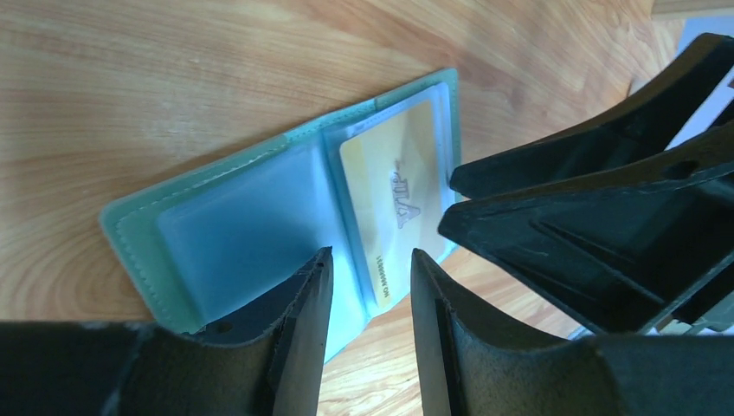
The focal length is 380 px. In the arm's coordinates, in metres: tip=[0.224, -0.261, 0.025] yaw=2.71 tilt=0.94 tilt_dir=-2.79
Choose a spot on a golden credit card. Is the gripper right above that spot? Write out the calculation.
Golden credit card: at (394, 208)
Where the gripper would land: (356, 249)
Gap right in the picture: about 0.022 m
Gap up in the picture: about 0.014 m
Picture right, in the arm's axes = (cos(yaw), sin(yaw)) = (cos(2.71), sin(2.71)) = (-0.908, 0.418)
Picture up, in the arm's axes = (-sin(yaw), cos(yaw)) = (-0.418, -0.908)
Move = gap right * picture right + gap up * picture up = 0.022 * (-0.908, 0.418) + 0.014 * (-0.418, -0.908) = (-0.026, -0.004) m
Goal = tip + move = (0.224, -0.261) + (-0.026, -0.004) = (0.198, -0.265) m
Distance to move = sqrt((-0.026)^2 + (-0.004)^2) = 0.026 m
Lined up (within 0.02 m)? 0.026 >= 0.02, so no
